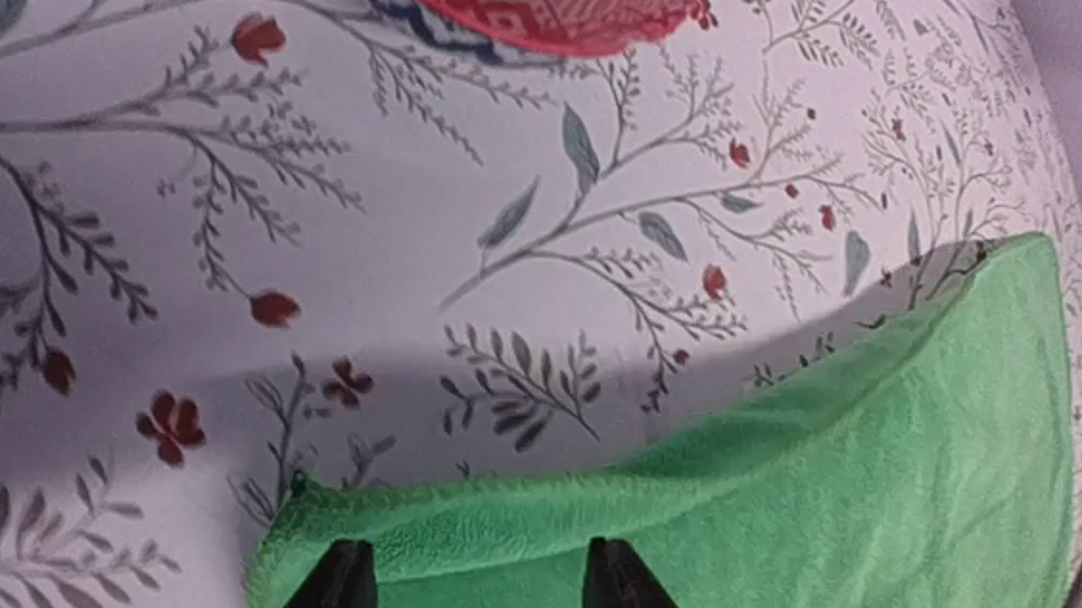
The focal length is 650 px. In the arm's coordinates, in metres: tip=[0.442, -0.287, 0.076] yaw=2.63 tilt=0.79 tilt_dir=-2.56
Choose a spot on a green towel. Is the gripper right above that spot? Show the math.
Green towel: pixel (858, 530)
Spot straight below the gripper: (376, 507)
Error right in the picture ≈ 0.193 m
Error up in the picture ≈ -0.036 m
Picture right, in the arm's axes = (cos(yaw), sin(yaw)) = (cos(2.63), sin(2.63)) = (-0.872, 0.490)
Picture up, in the arm's axes = (-sin(yaw), cos(yaw)) = (-0.490, -0.872)
Move = error right × picture right + error up × picture up = 0.193 × (-0.872, 0.490) + (-0.036) × (-0.490, -0.872) = (-0.151, 0.126) m
New position = tip + move = (0.442, -0.287) + (-0.151, 0.126) = (0.291, -0.161) m
Distance to move = √((-0.151)² + 0.126²) = 0.197 m
Lined up (within 0.02 m)? 0.197 ≥ 0.02, so no
